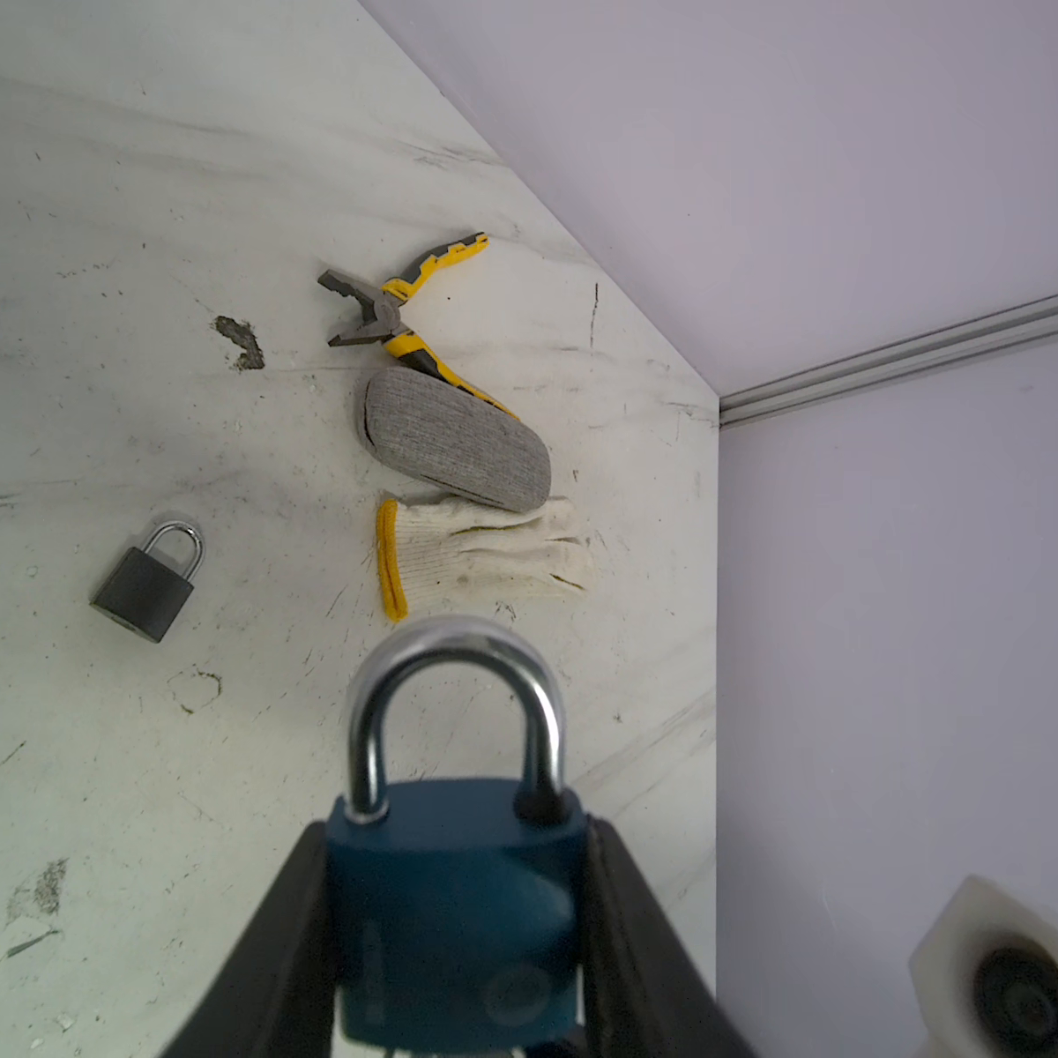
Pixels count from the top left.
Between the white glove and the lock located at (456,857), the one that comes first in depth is the lock.
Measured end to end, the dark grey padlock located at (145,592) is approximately 53 mm.
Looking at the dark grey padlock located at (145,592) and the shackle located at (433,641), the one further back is the dark grey padlock.
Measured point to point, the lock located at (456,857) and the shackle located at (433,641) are 27 mm apart.
